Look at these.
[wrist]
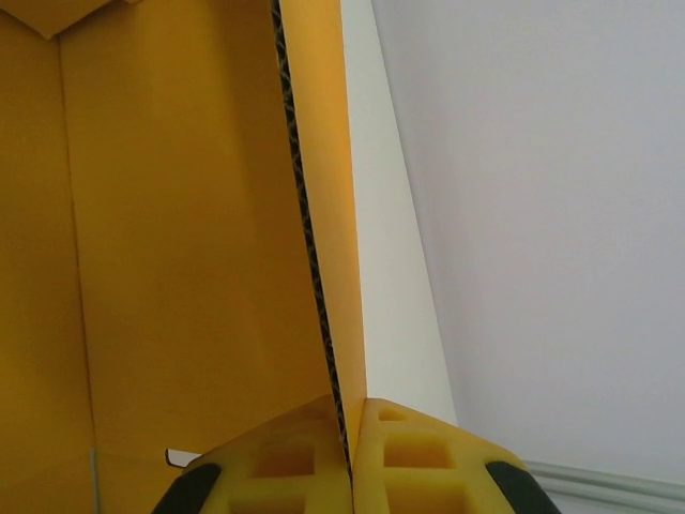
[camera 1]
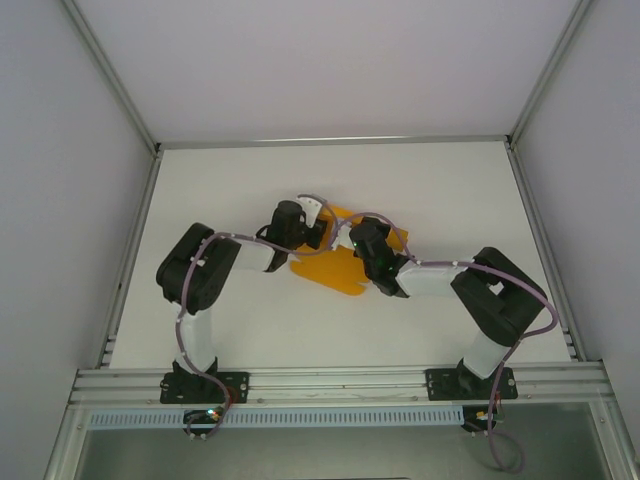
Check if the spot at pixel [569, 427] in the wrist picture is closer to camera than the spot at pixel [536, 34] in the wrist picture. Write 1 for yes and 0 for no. 0
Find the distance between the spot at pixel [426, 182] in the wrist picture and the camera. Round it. About 42 centimeters.
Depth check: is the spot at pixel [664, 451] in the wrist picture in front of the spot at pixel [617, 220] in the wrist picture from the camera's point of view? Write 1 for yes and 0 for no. 0
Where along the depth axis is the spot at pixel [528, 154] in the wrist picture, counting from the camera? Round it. It's roughly 38 centimeters from the lens.
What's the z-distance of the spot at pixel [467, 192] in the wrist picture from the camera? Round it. I'd estimate 41 centimeters.
